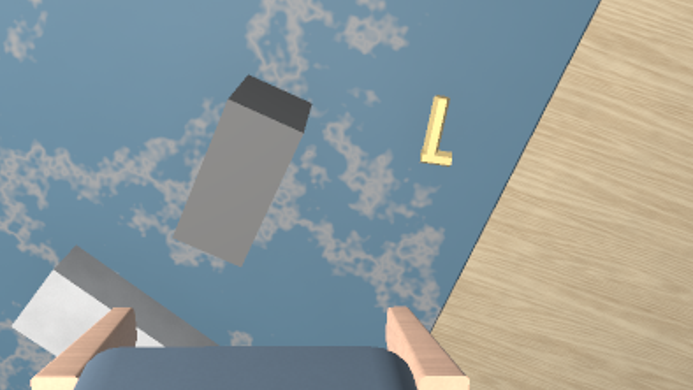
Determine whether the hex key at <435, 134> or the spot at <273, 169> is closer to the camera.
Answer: spot at <273, 169>
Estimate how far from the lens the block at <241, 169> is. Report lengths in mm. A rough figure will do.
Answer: 319
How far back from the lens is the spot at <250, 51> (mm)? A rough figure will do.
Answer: 357
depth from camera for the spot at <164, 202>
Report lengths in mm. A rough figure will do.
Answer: 397
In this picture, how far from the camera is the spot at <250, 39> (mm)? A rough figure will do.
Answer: 354
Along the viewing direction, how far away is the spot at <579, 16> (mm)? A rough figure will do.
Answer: 348
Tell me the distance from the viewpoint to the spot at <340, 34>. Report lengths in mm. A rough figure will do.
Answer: 353
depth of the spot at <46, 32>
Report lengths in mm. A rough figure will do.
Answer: 353
